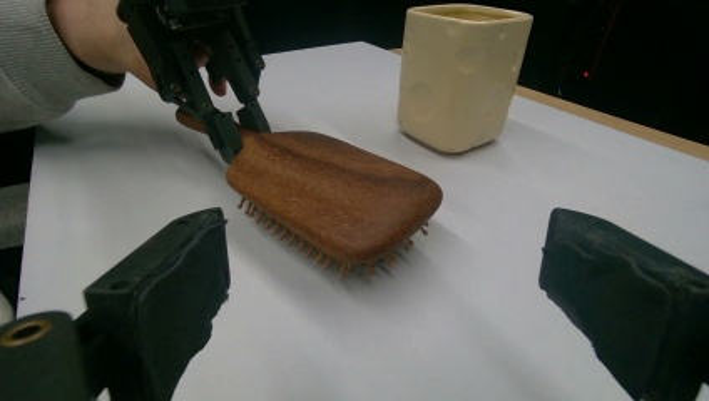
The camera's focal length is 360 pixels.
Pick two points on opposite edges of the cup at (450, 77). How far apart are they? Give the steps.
Physical size: about 9.6 cm
Edge pixels: (402, 71), (515, 85)
Size in pixels = sqrt((515 - 402)^2 + (85 - 71)^2) = 114 px
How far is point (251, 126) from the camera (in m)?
0.270
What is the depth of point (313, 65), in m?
0.540
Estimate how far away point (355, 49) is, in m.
0.627
